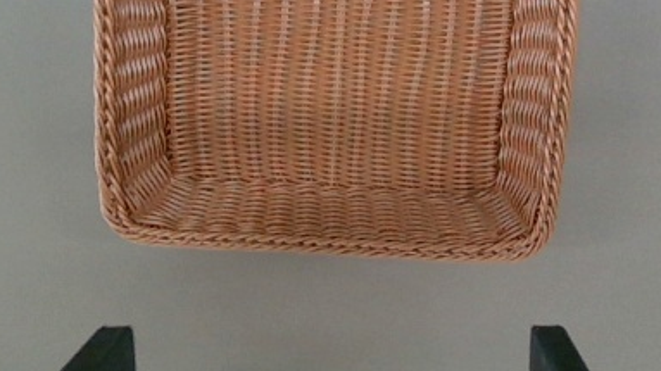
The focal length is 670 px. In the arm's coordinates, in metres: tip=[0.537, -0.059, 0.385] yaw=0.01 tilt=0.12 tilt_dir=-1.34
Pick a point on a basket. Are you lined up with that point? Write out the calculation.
Basket: at (330, 88)
Where the gripper would land: (350, 69)
Error right in the picture: about -0.016 m
Error up in the picture: about -0.015 m
Picture right, in the arm's axes = (cos(yaw), sin(yaw)) = (cos(0.01), sin(0.01)) = (1.000, 0.010)
Picture up, in the arm's axes = (-sin(yaw), cos(yaw)) = (-0.010, 1.000)
Move = error right * picture right + error up * picture up = -0.016 * (1.000, 0.010) + (-0.015) * (-0.010, 1.000) = (-0.016, -0.015) m
New position = tip + move = (0.537, -0.059) + (-0.016, -0.015) = (0.521, -0.074) m
Length of the move = sqrt((-0.016)^2 + (-0.015)^2) = 0.022 m
Lined up (within 0.02 m)? 0.022 >= 0.02, so no
